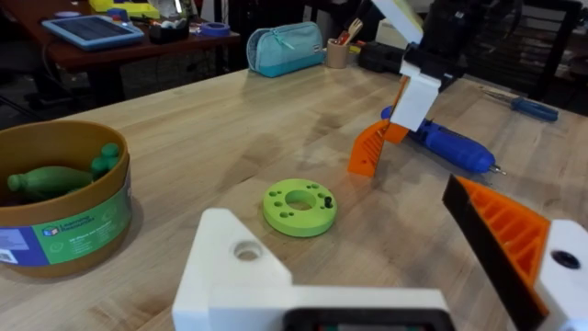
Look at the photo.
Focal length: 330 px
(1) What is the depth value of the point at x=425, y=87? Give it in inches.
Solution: 14.4 inches
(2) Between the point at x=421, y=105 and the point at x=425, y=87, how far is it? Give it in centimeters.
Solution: 2.0 centimeters
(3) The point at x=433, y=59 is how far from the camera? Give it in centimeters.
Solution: 36.6 centimeters
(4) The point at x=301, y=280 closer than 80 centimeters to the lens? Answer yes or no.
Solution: yes
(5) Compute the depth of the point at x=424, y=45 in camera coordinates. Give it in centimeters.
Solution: 37.8 centimeters
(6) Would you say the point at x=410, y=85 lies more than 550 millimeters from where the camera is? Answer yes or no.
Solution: no
